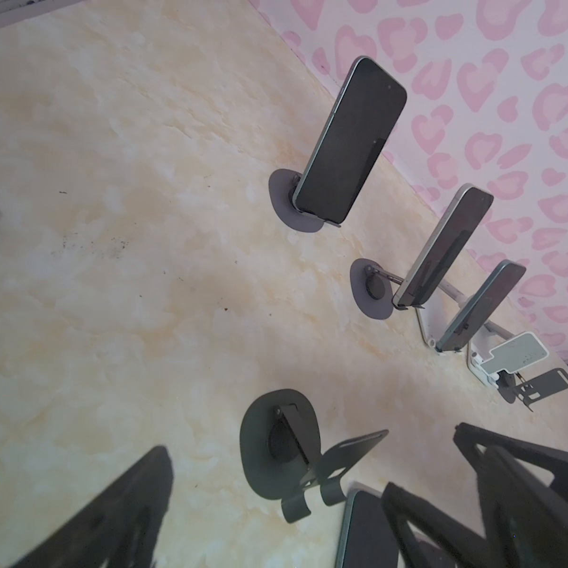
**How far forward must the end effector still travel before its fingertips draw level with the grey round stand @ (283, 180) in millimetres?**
348 millimetres

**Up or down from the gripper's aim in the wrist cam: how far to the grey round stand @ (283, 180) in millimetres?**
Up: 15 millimetres

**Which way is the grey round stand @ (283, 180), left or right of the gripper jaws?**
Left

